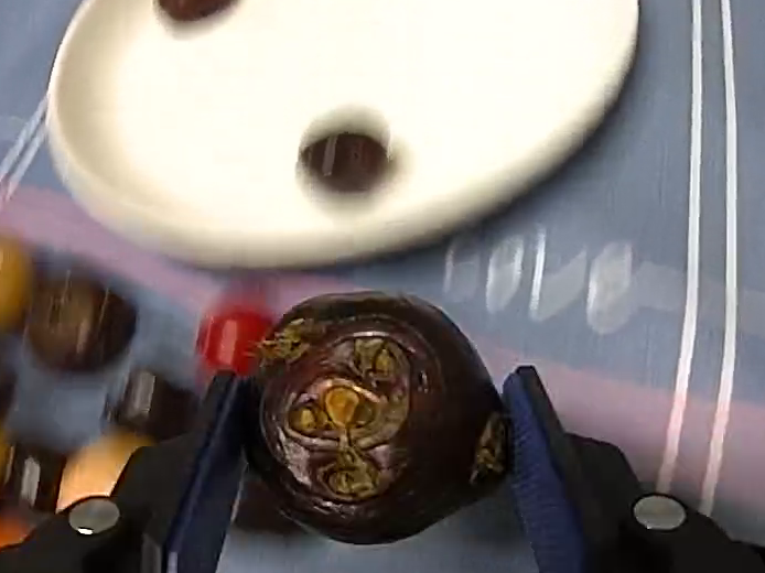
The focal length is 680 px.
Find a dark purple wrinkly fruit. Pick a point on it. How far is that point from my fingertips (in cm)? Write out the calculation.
Where the fingertips would meet: at (387, 400), depth ≈ 12.9 cm
Dark purple wrinkly fruit: at (374, 432), depth ≈ 10.1 cm
Ahead = object depth - fingertip depth = 10.1 - 12.9 = -2.8 cm
Right of the fingertips ≈ -0.2 cm
Down from the fingertips ≈ -0.3 cm
Total distance = sqrt(ahead^2 + right^2 + down^2) = sqrt((-2.8)^2 + (-0.2)^2 + (-0.3)^2) = 2.8 cm
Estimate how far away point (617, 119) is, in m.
0.239
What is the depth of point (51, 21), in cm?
36.3
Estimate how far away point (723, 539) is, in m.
0.069
